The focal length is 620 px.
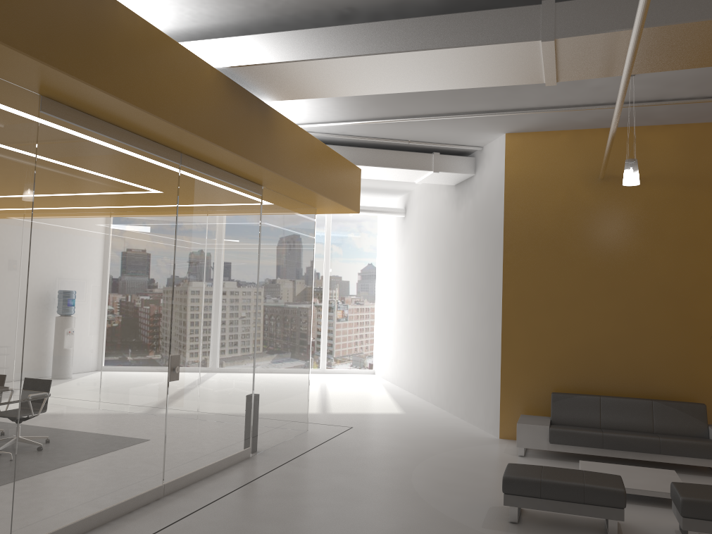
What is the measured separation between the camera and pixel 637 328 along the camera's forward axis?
8.57m

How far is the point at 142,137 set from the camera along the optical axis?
18.1 ft

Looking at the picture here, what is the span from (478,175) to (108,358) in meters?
6.93

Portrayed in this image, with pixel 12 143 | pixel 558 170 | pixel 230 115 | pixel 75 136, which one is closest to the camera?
pixel 12 143

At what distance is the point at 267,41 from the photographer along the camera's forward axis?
5.75 metres

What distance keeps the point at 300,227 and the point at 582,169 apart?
13.5ft

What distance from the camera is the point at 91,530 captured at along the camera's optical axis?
4.99 meters

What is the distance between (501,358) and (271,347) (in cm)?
342

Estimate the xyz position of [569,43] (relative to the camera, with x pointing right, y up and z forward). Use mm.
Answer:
(1709, 1791, 4998)

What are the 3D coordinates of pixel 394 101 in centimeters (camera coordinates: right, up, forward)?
(49, 214, 807)

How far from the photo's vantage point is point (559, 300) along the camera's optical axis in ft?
29.3

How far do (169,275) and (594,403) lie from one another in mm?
5769

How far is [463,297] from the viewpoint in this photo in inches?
422

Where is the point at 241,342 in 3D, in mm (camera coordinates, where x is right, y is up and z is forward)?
(-1335, -880, 7264)

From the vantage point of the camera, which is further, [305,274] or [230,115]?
[305,274]

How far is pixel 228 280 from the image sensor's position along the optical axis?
6972mm

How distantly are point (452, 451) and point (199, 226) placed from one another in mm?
4390

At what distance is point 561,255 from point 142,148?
19.7 ft

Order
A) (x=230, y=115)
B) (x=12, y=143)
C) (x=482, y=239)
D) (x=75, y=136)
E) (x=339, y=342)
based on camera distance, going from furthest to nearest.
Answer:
1. (x=339, y=342)
2. (x=482, y=239)
3. (x=230, y=115)
4. (x=75, y=136)
5. (x=12, y=143)

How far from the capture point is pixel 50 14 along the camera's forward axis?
390 centimetres

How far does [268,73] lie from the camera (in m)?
5.97

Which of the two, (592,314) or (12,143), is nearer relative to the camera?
(12,143)

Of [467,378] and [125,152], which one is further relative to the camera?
[467,378]
